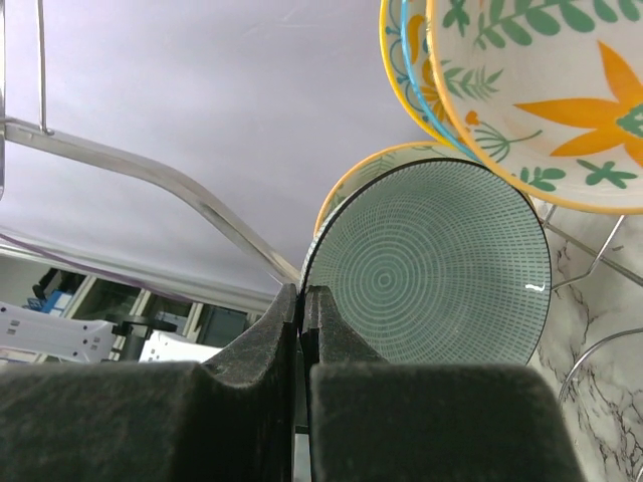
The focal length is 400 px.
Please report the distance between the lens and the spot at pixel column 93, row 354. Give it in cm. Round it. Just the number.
52
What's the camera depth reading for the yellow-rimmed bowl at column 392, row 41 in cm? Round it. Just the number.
19
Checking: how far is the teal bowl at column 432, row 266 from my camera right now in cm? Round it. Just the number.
17
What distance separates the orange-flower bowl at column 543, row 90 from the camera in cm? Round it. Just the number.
15
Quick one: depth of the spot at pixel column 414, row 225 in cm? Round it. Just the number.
16
